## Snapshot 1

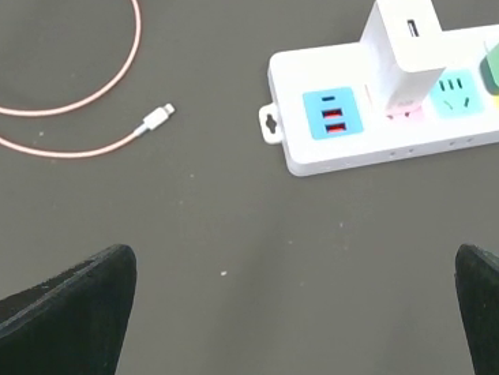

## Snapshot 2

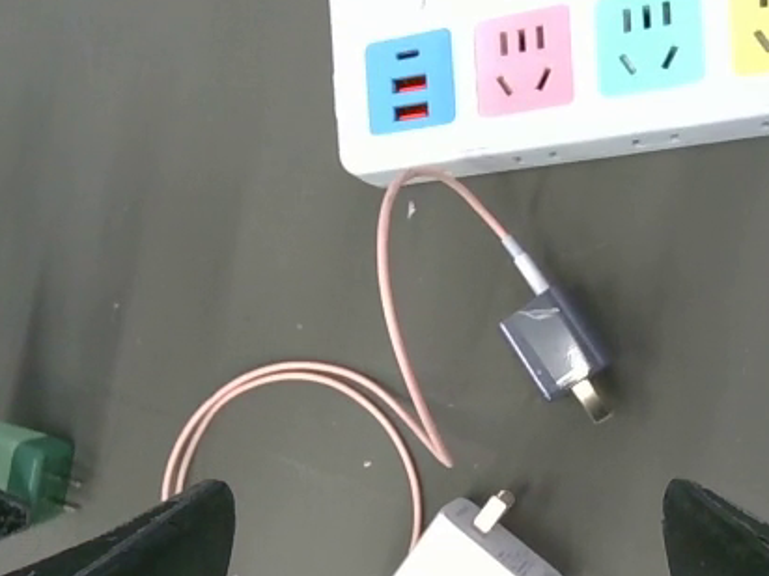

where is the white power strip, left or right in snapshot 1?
right
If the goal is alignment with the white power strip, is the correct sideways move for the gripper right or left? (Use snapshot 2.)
right
